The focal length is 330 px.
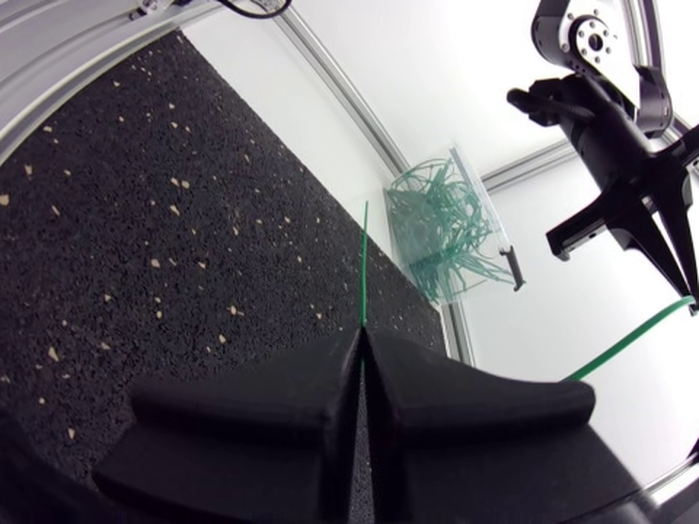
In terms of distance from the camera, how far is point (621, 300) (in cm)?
49.6

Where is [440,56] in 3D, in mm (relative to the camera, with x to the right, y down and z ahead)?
(187, -432, 580)

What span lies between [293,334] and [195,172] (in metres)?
0.133

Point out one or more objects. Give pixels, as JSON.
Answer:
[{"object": "thin green length", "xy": [363, 272]}]

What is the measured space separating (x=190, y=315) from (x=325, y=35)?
615 millimetres

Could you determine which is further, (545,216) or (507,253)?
(545,216)

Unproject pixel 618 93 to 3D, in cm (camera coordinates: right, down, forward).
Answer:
(21.2, -13.1, 17.2)

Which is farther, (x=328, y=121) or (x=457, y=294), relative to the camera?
(x=457, y=294)

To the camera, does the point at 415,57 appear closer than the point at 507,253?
No

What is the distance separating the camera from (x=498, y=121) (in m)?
0.694

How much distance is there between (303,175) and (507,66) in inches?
22.80

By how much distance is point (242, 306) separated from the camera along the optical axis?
0.660 ft

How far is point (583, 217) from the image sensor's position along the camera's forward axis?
0.616ft

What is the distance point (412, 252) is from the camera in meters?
0.509

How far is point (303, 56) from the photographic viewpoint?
540mm

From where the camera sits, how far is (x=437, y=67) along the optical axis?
1.973 ft

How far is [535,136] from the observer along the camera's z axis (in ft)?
2.344

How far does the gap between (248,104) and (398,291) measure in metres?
0.306
